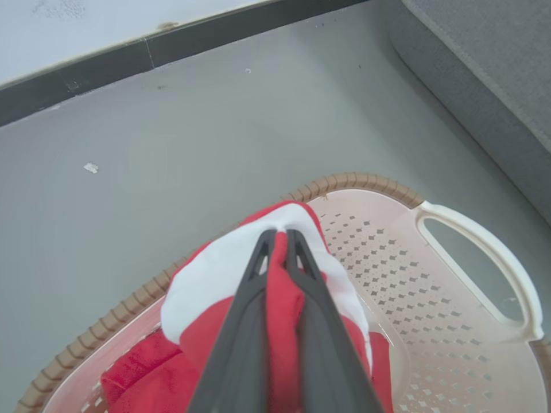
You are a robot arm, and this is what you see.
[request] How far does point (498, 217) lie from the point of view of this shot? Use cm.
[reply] 37.7 centimeters
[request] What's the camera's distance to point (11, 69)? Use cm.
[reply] 31.0 centimeters
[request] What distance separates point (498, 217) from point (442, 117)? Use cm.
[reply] 16.6 centimeters
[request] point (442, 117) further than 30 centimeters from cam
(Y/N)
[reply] Y
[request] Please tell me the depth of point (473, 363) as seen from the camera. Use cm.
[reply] 20.2 centimeters
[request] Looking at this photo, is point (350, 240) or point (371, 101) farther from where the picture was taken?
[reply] point (371, 101)
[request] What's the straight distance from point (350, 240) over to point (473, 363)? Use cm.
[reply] 13.0 centimeters
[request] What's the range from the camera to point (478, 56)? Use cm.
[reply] 28.8 centimeters
